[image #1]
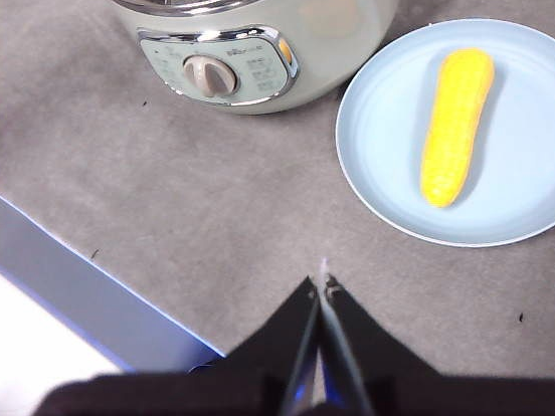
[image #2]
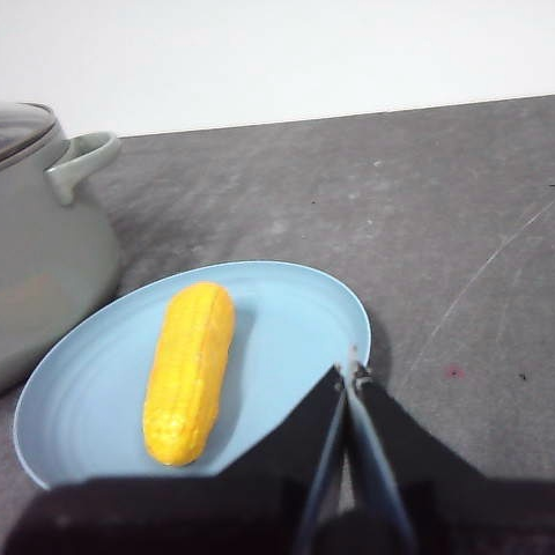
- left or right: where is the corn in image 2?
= left
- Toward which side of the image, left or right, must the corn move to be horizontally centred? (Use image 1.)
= left
